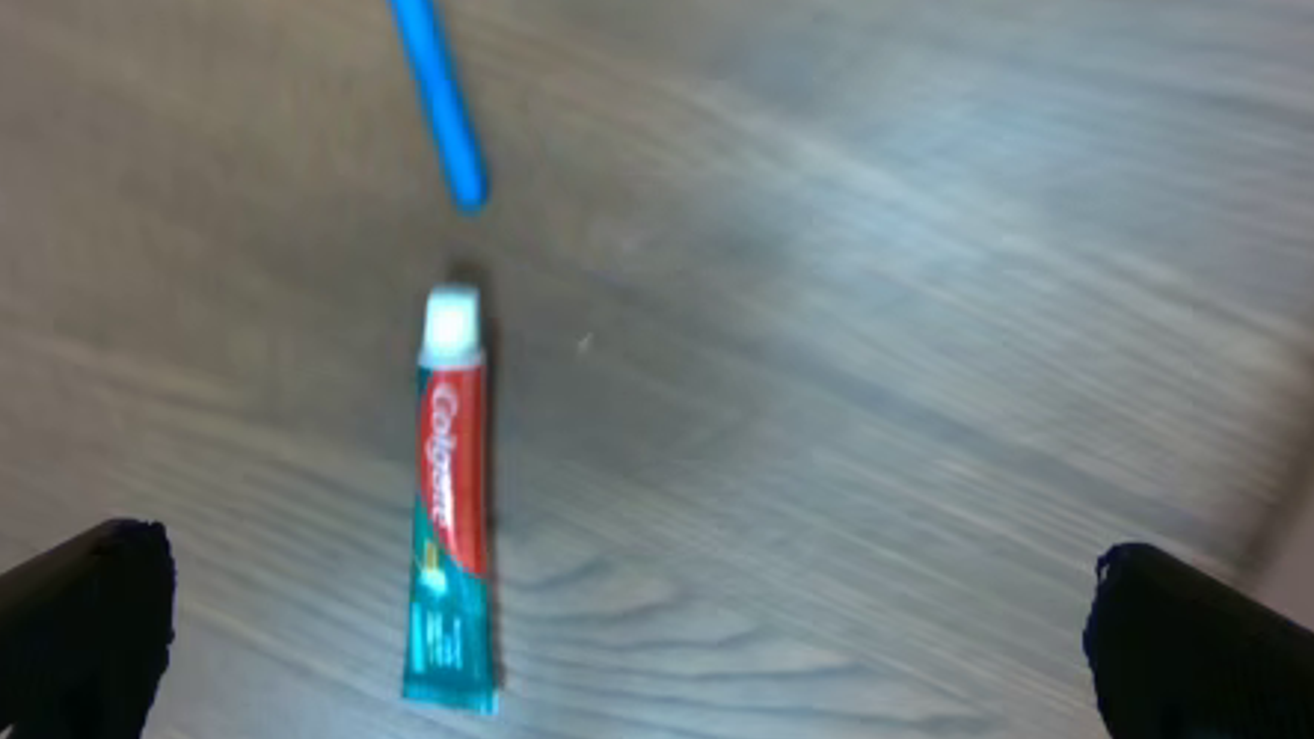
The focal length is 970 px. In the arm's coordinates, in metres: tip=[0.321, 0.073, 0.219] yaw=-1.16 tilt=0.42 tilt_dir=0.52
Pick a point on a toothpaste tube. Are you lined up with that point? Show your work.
Toothpaste tube: pixel (449, 624)
Spot straight below the gripper: (655, 309)
Offset right in the image: about -0.067 m
Offset up in the image: about -0.107 m
Image right, in the arm's axes = (cos(yaw), sin(yaw)) = (cos(-1.16), sin(-1.16)) = (0.399, -0.917)
Image up, in the arm's axes = (-sin(yaw), cos(yaw)) = (0.917, 0.399)
Move = offset right * image right + offset up * image up = -0.067 * (0.399, -0.917) + (-0.107) * (0.917, 0.399) = (-0.125, 0.019) m
New position = tip + move = (0.321, 0.073) + (-0.125, 0.019) = (0.196, 0.092) m
Length of the move = sqrt((-0.125)^2 + 0.019^2) = 0.126 m
Lined up (within 0.02 m)? 0.126 >= 0.02, so no
